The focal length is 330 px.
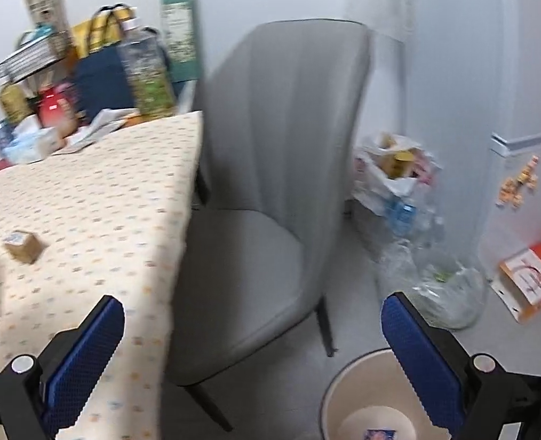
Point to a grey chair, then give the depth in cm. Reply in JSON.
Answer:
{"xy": [277, 166], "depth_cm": 73.0}

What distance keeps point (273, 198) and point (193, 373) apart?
0.44 meters

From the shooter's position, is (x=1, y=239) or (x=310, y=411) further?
(x=310, y=411)

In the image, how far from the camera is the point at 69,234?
1.174 ft

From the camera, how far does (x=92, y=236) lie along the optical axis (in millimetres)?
347

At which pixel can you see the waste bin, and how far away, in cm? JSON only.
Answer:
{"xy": [336, 391], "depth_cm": 48.3}

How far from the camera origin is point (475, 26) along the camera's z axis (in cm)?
59.9

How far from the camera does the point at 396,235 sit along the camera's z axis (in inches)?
38.65

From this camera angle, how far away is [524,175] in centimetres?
72.1

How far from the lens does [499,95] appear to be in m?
0.62

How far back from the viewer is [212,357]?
53.8 centimetres

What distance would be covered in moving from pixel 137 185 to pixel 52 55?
73.7 centimetres

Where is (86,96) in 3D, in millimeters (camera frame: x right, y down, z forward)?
(-448, -299, 670)

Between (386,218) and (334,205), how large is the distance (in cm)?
59.3

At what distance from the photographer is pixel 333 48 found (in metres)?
0.49

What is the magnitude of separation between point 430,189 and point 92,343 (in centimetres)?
113.2

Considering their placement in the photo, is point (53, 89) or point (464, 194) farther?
point (464, 194)

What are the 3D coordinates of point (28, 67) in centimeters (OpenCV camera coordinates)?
(-76.3, -47.6, 74.5)

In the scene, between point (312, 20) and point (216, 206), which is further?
point (216, 206)
